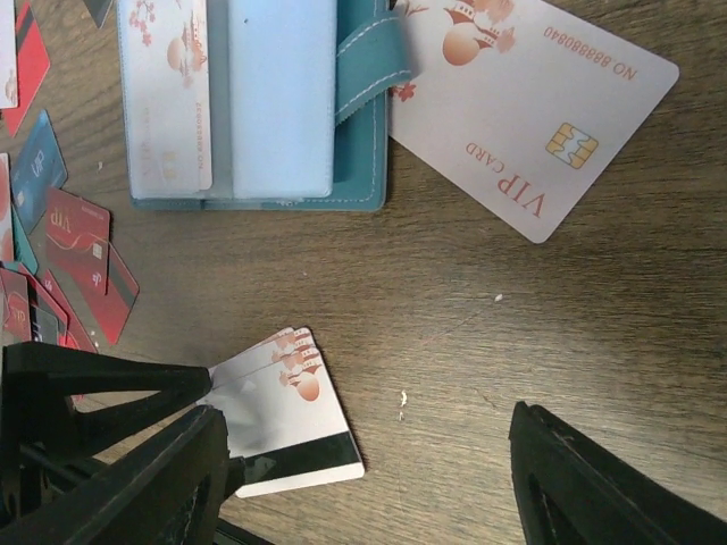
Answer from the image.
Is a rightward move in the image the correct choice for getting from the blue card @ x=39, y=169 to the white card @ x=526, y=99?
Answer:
yes
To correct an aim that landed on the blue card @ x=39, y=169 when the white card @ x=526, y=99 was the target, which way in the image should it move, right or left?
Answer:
right
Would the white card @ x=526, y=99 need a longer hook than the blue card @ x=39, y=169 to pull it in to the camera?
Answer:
no
